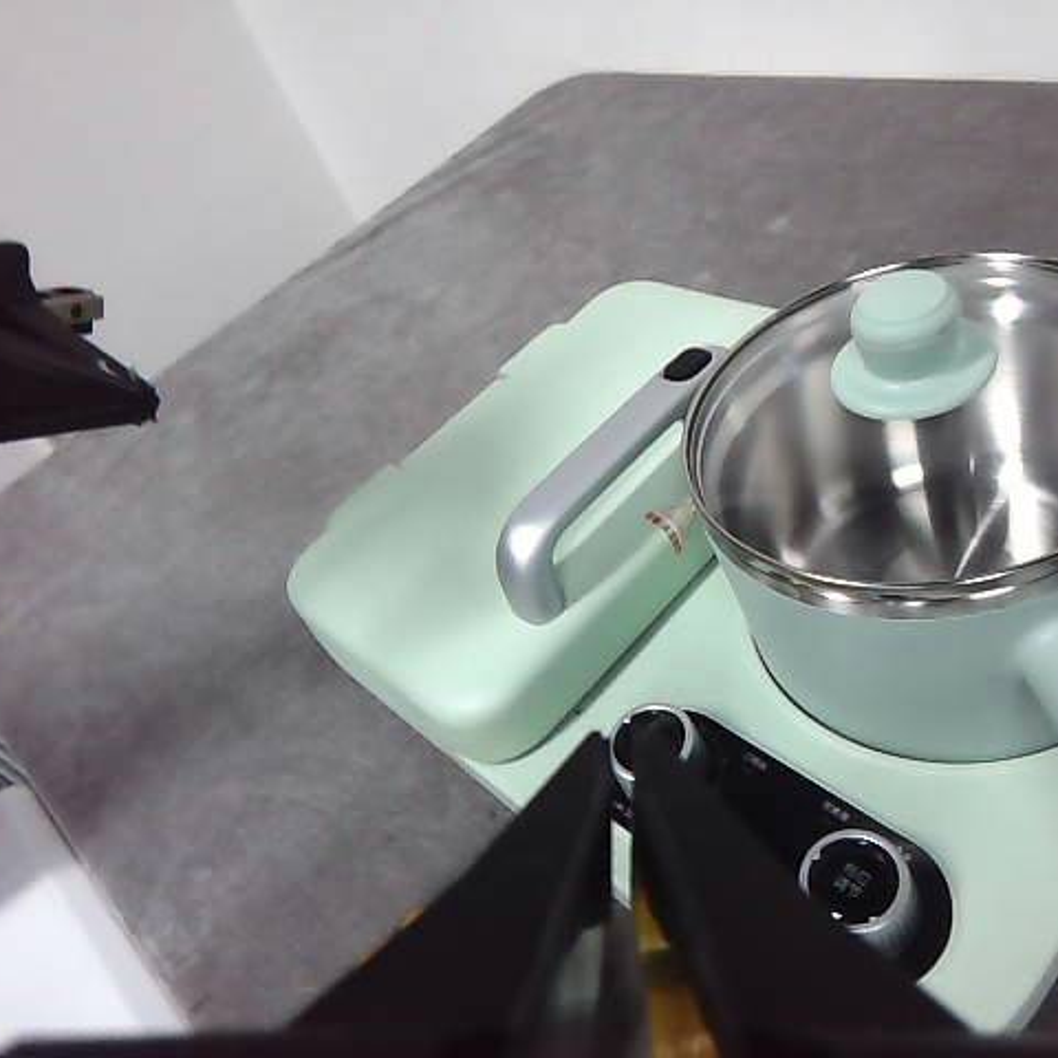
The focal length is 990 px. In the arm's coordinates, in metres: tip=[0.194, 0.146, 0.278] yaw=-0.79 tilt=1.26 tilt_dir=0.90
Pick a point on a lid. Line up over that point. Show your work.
Lid: at (948, 430)
Going straight down, the gripper lands: below the image
Gap right in the image ≈ 0.069 m
Gap up in the image ≈ 0.166 m
Image right, in the arm's axes = (cos(yaw), sin(yaw)) = (cos(-0.79), sin(-0.79)) = (0.704, -0.710)
Image up, in the arm's axes = (-sin(yaw), cos(yaw)) = (0.710, 0.704)
Move = gap right * image right + gap up * image up = 0.069 * (0.704, -0.710) + 0.166 * (0.710, 0.704) = (0.166, 0.068) m
Goal = tip + move = (0.194, 0.146) + (0.166, 0.068) = (0.360, 0.214) m
Length of the move = sqrt(0.166^2 + 0.068^2) = 0.179 m
Lined up before moving (within 0.02 m)? 0.179 >= 0.02, so no
